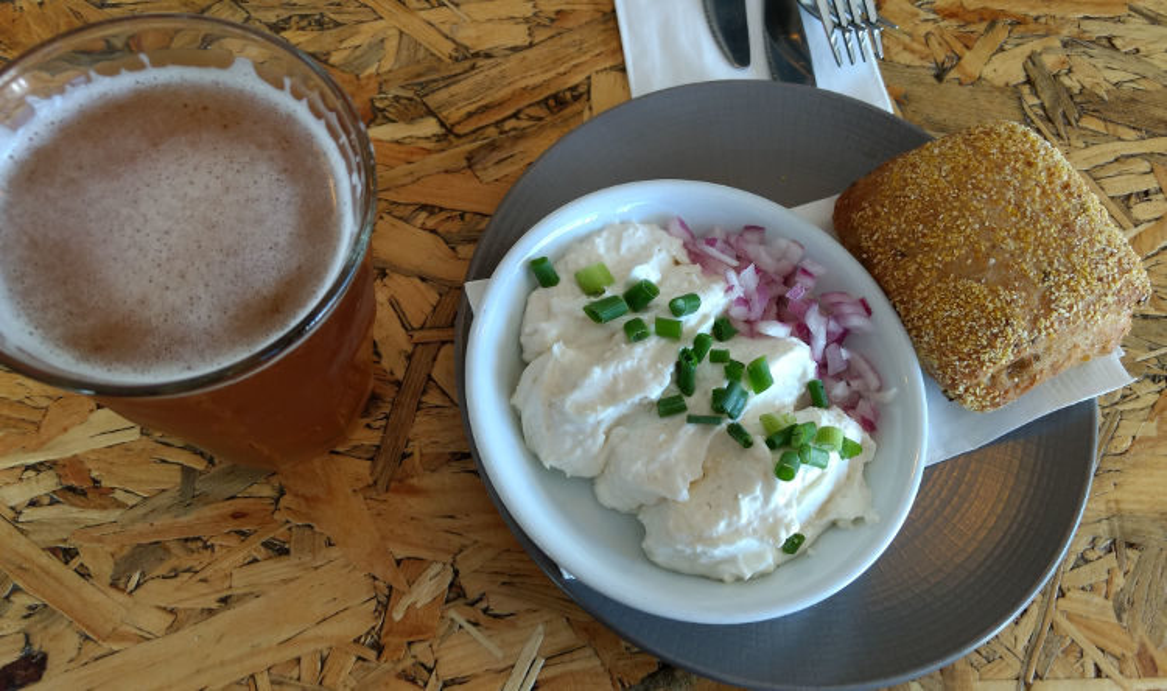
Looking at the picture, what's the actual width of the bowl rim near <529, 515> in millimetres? ~141 millimeters
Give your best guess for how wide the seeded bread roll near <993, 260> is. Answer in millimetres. ~78 millimeters
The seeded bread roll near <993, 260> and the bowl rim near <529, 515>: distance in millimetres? ~164 millimeters
